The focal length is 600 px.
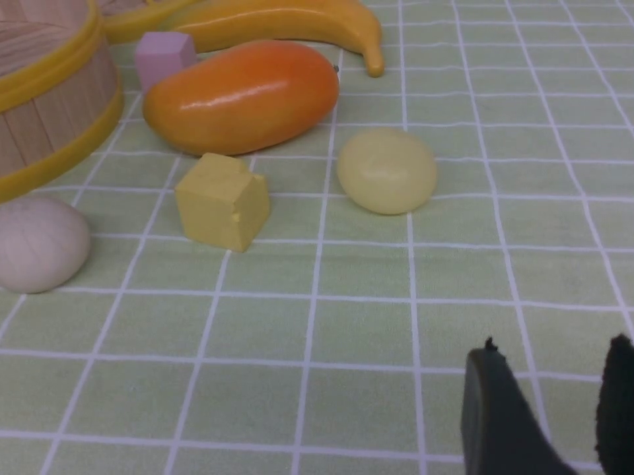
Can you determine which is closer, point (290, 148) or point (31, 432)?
point (31, 432)

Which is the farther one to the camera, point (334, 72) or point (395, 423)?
point (334, 72)

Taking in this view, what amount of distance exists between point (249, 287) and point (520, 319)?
13.0 centimetres

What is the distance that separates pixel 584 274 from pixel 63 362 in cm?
25.0

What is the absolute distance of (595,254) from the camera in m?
0.306

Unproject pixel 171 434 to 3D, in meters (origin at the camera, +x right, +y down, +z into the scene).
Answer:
(-0.059, 0.079, 0.240)

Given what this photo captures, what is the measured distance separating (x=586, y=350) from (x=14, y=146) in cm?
31.9

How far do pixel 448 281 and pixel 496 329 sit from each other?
1.38 inches

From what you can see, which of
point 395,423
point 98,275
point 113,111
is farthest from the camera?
point 113,111

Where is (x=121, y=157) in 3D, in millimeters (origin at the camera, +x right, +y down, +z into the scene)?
(-126, -52, 387)

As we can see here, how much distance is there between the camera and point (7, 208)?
0.958 feet

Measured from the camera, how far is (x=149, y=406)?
0.822ft

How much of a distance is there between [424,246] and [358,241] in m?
0.035

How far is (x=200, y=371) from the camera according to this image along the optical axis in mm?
262

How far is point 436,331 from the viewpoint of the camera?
0.273m

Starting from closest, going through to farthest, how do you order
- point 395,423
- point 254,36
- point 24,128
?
point 395,423 → point 24,128 → point 254,36

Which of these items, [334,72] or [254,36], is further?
[254,36]

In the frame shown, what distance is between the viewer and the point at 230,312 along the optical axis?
287mm

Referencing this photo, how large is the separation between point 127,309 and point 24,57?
25.1 centimetres

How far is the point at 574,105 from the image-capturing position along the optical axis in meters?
0.411

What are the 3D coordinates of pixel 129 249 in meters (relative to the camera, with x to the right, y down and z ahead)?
(-0.101, 0.007, 0.322)

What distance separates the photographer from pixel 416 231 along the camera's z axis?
0.325m

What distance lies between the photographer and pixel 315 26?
48.7 cm
